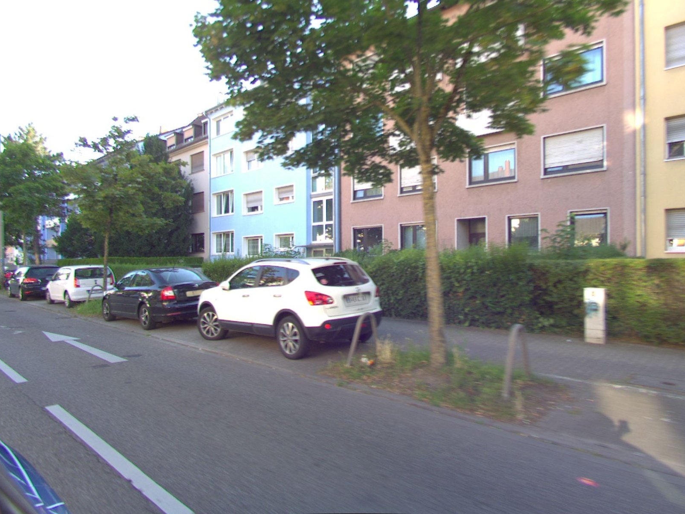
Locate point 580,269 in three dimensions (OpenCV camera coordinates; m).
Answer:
(4.53, 0.22, 7.94)

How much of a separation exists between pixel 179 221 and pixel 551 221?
83.7 feet

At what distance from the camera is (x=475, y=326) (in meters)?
9.29

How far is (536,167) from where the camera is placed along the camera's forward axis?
1547 centimetres

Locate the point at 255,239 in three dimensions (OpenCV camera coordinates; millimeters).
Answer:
(-5530, -1091, 27405)

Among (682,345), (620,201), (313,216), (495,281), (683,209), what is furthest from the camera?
(313,216)

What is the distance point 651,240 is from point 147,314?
14.6 meters

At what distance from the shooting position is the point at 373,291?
726 centimetres

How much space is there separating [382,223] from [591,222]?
353 inches

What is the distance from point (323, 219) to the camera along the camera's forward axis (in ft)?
79.3

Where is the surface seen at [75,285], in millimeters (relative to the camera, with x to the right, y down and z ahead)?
(-9319, 959, 15330)

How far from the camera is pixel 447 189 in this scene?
18.0m

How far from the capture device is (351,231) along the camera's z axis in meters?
21.9

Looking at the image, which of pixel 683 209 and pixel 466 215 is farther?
pixel 466 215

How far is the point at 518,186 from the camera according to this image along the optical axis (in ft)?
52.2

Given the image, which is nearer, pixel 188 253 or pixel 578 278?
pixel 578 278

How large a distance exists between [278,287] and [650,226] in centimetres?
1223

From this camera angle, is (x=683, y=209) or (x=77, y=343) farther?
(x=683, y=209)

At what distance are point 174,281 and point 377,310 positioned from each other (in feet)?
17.2

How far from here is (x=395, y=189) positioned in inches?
786

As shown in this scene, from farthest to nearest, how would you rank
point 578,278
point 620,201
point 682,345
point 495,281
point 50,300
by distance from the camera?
point 50,300, point 620,201, point 495,281, point 578,278, point 682,345

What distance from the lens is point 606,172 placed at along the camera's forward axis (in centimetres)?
1388

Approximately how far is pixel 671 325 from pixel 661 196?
7.97 metres
